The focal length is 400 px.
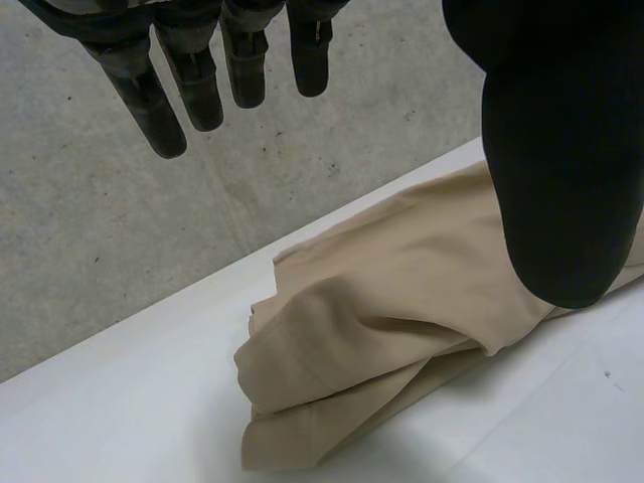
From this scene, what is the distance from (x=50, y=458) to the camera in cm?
30.3

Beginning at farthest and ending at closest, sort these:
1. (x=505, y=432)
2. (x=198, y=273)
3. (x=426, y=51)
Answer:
(x=426, y=51) → (x=198, y=273) → (x=505, y=432)

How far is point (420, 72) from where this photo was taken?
80.8 centimetres

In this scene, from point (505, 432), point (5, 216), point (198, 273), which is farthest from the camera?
point (198, 273)

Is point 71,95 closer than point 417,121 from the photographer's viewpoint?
Yes

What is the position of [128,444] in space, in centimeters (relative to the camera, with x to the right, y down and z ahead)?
(-14.3, 14.7, 28.8)

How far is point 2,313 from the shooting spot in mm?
536

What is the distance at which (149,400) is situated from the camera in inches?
13.03

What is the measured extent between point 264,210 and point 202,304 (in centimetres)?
23.0

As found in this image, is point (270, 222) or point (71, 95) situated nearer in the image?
point (71, 95)

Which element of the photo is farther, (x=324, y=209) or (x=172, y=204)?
(x=324, y=209)

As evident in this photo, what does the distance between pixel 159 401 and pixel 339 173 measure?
1.731ft

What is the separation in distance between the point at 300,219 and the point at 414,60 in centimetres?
40.6

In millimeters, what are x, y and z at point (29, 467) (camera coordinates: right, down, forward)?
(-226, 172, 303)

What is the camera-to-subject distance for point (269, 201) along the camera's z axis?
2.271 feet

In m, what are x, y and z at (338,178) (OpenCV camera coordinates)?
(0.030, -0.126, 0.749)

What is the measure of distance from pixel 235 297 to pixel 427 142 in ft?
1.823

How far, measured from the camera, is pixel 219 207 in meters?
0.655

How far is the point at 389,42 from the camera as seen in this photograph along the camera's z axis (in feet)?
2.520

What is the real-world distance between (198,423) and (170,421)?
0.026 meters

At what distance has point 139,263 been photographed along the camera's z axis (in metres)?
0.608

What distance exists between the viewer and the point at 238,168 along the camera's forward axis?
66.3cm

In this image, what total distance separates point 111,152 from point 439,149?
630mm
